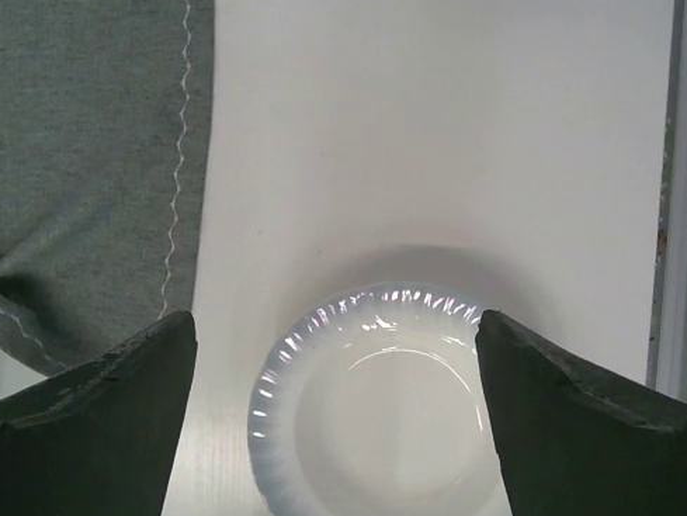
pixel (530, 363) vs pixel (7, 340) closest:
pixel (530, 363)
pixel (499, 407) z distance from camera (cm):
13
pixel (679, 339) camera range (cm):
41
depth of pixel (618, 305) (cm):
39
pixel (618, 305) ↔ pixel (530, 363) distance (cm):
32
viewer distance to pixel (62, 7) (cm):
42
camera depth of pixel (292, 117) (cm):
41
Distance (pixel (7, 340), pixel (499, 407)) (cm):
42
